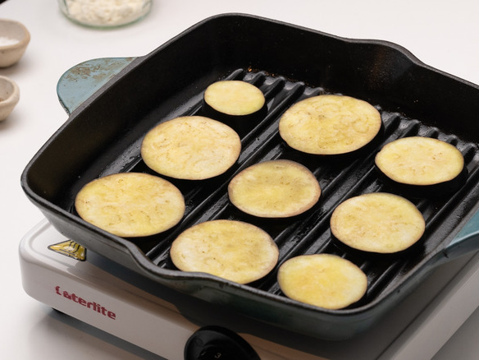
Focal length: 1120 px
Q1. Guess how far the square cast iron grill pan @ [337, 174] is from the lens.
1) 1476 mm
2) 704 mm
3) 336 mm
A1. 2

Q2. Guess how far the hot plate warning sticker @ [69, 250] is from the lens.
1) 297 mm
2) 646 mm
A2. 2

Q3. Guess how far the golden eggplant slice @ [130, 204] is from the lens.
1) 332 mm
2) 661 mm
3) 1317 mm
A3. 2

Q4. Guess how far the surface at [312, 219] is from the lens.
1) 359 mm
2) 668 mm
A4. 2

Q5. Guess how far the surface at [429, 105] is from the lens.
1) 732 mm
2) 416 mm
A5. 1

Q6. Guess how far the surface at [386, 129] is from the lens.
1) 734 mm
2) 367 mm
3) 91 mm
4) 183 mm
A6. 1

